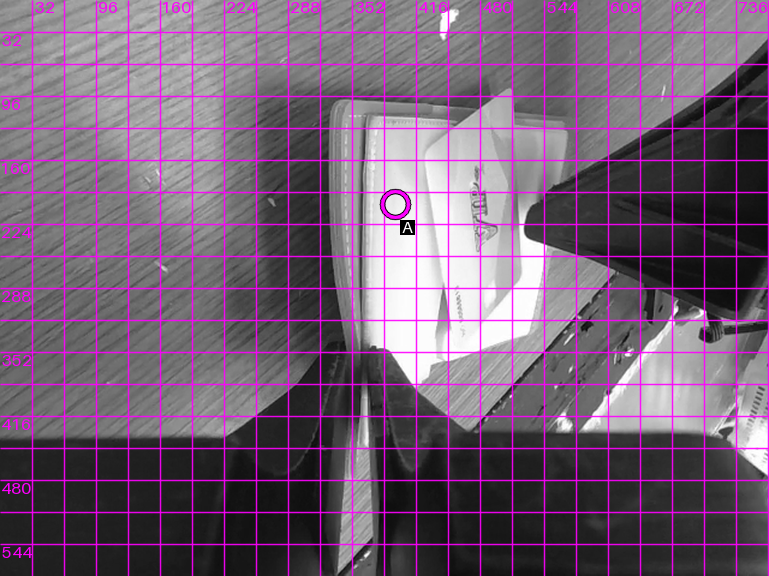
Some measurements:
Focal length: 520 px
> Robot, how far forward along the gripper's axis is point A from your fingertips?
1.7 in
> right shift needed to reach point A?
yes
